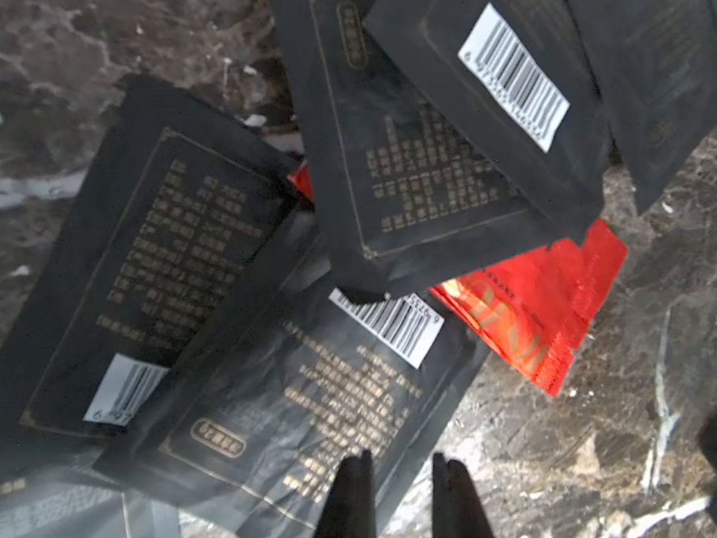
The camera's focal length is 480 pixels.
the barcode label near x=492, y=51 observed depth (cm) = 12.1
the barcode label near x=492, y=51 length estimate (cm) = 3.5
